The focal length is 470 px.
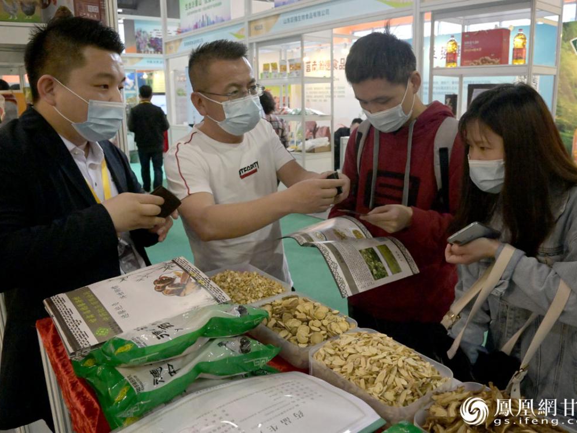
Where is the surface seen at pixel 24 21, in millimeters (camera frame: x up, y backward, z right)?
(899, -2198, -1218)

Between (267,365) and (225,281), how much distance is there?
0.42 metres

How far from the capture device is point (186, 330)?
37.3 inches

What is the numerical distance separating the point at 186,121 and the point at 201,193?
8.97 metres

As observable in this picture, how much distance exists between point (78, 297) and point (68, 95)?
0.66m

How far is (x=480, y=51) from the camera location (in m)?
3.81

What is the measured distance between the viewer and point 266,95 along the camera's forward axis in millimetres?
6105

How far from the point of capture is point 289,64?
6707 millimetres

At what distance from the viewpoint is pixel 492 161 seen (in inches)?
51.3

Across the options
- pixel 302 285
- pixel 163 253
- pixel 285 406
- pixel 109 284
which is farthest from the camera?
pixel 163 253

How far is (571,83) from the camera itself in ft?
15.3

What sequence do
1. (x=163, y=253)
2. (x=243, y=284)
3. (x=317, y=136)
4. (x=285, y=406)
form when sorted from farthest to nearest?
(x=317, y=136)
(x=163, y=253)
(x=243, y=284)
(x=285, y=406)

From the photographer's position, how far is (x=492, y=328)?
4.64 ft

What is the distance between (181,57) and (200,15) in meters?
1.15

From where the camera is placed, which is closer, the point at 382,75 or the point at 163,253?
the point at 382,75

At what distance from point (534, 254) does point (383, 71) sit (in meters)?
0.76

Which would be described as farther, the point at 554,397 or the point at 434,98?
the point at 434,98

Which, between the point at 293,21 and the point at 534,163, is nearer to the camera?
the point at 534,163

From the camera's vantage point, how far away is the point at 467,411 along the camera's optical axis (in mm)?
804

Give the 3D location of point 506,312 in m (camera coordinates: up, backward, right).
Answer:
(-0.28, -1.36, 0.63)

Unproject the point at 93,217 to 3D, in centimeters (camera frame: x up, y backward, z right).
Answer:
(0, -124, -51)

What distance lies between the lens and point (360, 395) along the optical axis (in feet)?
2.94

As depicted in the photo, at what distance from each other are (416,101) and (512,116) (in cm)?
49
